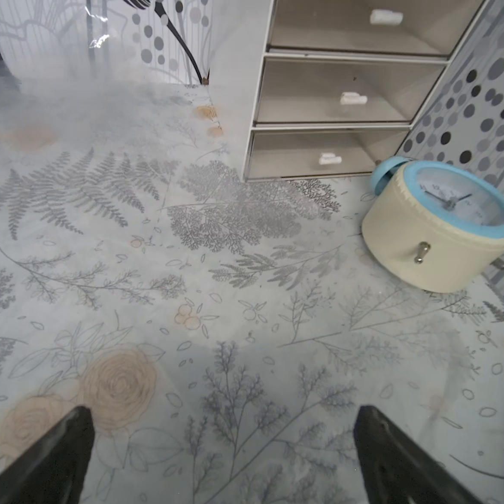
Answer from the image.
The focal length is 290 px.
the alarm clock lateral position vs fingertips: 0.132 m to the right
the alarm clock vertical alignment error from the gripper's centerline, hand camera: 0.026 m up
